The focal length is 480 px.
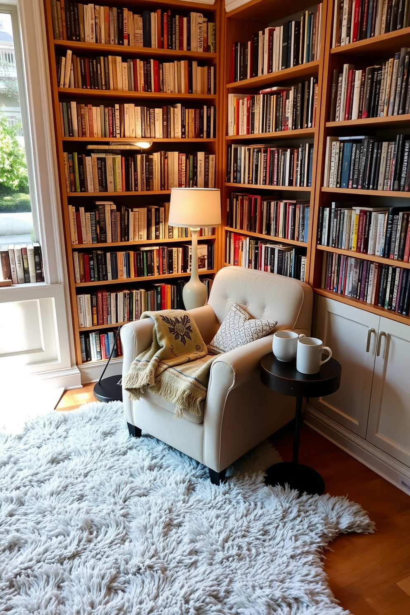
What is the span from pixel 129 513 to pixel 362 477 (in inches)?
44.9

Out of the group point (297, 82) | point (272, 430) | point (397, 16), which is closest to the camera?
point (397, 16)

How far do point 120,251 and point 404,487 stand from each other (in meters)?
2.19

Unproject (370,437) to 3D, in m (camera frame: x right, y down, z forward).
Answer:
(0.84, 0.66, 2.42)

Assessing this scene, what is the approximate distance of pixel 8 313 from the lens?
10.0 ft

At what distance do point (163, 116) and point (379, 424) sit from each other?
7.61 feet

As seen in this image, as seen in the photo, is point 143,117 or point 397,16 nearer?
point 397,16

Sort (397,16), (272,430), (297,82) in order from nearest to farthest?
1. (397,16)
2. (272,430)
3. (297,82)

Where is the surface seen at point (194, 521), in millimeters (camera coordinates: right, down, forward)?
(-44, 900, 2000)

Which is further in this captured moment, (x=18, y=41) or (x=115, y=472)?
(x=18, y=41)

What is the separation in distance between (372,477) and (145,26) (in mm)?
2924

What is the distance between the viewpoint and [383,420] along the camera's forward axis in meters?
2.33

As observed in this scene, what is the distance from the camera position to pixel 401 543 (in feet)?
6.41

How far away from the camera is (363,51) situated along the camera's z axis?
2283 mm

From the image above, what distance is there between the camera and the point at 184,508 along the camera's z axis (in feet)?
6.82

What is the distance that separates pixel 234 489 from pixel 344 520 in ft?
1.62

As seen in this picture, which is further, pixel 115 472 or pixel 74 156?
pixel 74 156

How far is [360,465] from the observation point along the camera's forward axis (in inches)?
96.4

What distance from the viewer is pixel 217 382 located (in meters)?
2.12

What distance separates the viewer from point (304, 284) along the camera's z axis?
102 inches

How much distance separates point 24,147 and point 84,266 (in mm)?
837

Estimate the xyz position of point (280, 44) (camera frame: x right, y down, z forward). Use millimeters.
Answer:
(430, -1498, 2713)

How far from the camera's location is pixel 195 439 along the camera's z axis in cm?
225
